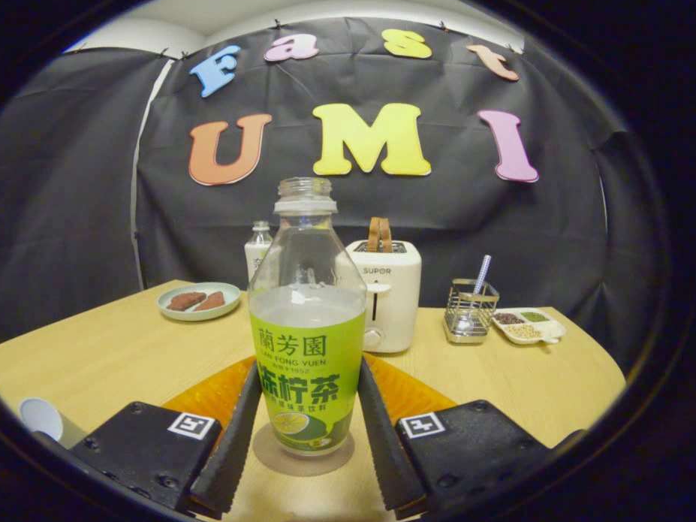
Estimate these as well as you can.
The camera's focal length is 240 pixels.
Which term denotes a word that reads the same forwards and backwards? A palindrome.
Please report the distance between the lens and the point at <483, 273>. ~0.429 m
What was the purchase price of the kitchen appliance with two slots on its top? The photo cannot show that.
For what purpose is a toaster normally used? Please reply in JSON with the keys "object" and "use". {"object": "toaster", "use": "browning slices of bread with heat"}
For the cream toaster at <388, 300> and the uncapped bottle at <307, 319>, how much farther from the camera is the first? ~0.242 m
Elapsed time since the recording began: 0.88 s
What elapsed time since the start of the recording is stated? 0.88 s
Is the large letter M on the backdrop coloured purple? No, the M is yellow.
